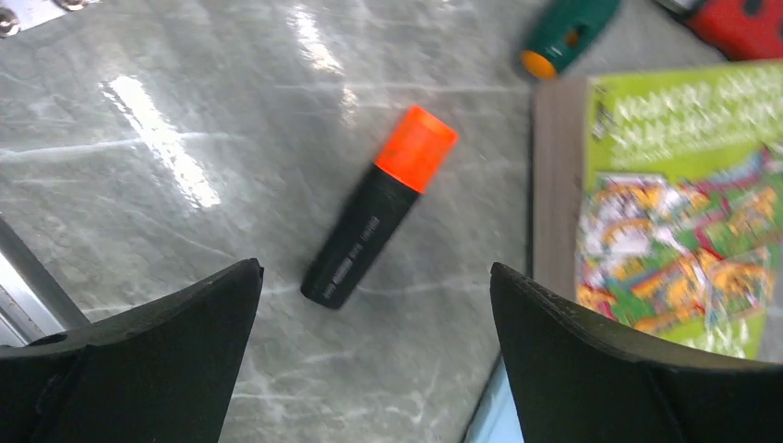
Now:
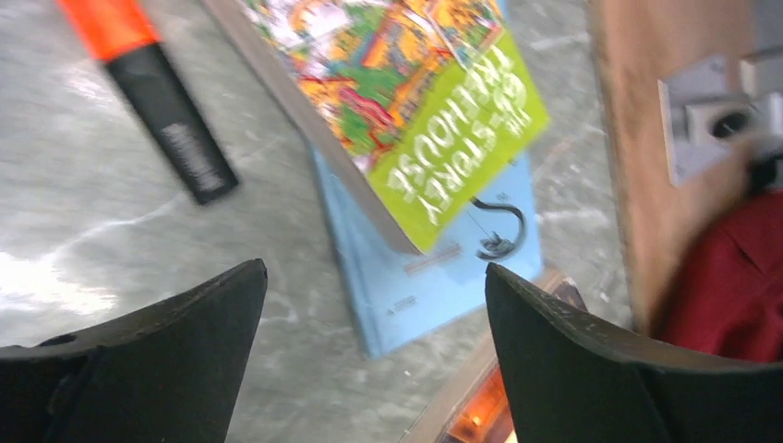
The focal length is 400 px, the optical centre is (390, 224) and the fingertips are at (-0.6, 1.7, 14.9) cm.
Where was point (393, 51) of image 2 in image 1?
[661, 289]
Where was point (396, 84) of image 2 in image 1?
[644, 316]
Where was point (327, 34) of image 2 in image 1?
[622, 254]
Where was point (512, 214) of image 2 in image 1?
out of view
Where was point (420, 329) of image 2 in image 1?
out of view
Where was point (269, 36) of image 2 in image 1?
[582, 240]
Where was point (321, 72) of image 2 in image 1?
[597, 282]
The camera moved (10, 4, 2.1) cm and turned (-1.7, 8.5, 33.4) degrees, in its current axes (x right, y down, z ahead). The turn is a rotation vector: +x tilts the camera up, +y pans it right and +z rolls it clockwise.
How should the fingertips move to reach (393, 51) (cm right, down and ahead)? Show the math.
In image 1: (661, 289)
Lens distortion: small
With the camera's turn undone = (661, 289) rotated by (1.7, -8.5, -33.4) degrees = (573, 142)
Shift in x = 573 - 393 = 180 px
Pixels from centre = 573 - 390 = 183 px
Depth = (focal length * move right - pixels from centre * move ahead) / shift = (400 * 10 - 183 * 2.1) / 180 = (4000 - 384.3) / 180 = 3615.7 / 180 = 20.1 cm
Right of the camera = (x - centre x) * depth / focal length = (393 - 390) * 20.1 / 400 = 0.2 cm
Down from the camera = (y - centre y) * depth / focal length = (51 - 224) * 20.1 / 400 = -8.7 cm
Offset = (right, down, depth) - fingertips = (0.2, -8.7, 20.1) - (-0.6, 1.7, 14.9) = (0.8, -10.4, 5.2) cm
Between the fingers? no
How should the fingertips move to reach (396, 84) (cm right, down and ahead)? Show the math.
In image 1: (644, 316)
Lens distortion: small
With the camera's turn undone = (644, 316) rotated by (1.7, -8.5, -33.4) degrees = (574, 171)
Shift in x = 574 - 396 = 178 px
Pixels from centre = 574 - 390 = 184 px
Depth = (focal length * move right - pixels from centre * move ahead) / shift = (400 * 10 - 184 * 2.1) / 178 = (4000 - 386.4) / 178 = 3613.6 / 178 = 20.3 cm
Right of the camera = (x - centre x) * depth / focal length = (396 - 390) * 20.3 / 400 = 0.3 cm
Down from the camera = (y - centre y) * depth / focal length = (84 - 224) * 20.3 / 400 = -7.1 cm
Offset = (right, down, depth) - fingertips = (0.3, -7.1, 20.3) - (-0.6, 1.7, 14.9) = (0.9, -8.8, 5.4) cm
Between the fingers? no
